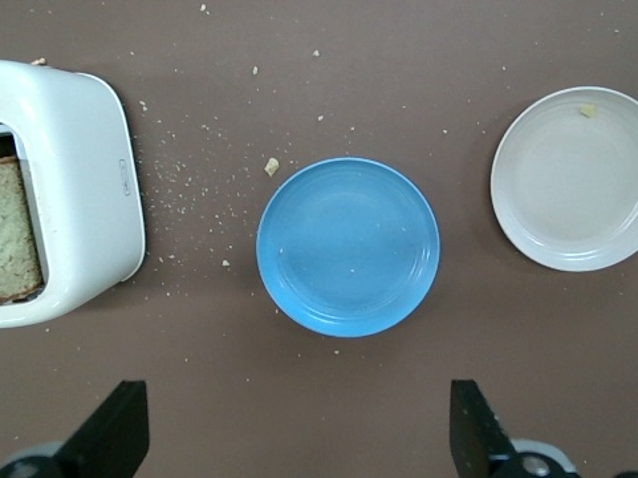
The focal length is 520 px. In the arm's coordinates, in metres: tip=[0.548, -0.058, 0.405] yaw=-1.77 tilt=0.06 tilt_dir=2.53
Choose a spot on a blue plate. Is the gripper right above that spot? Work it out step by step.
Blue plate: at (349, 246)
Going straight down, the gripper lands at: (333, 200)
Gap right in the picture ≈ 0.017 m
Gap up in the picture ≈ -0.052 m
Picture right, in the arm's axes = (cos(yaw), sin(yaw)) = (cos(-1.77), sin(-1.77)) = (-0.198, -0.980)
Picture up, in the arm's axes = (-sin(yaw), cos(yaw)) = (0.980, -0.198)
Move = gap right × picture right + gap up × picture up = 0.017 × (-0.198, -0.980) + (-0.052) × (0.980, -0.198) = (-0.054, -0.006) m
Target = tip + move = (0.548, -0.058) + (-0.054, -0.006) = (0.494, -0.064) m
Distance to move = √((-0.054)² + (-0.006)²) = 0.054 m
Lined up (within 0.02 m)? 0.054 ≥ 0.02, so no
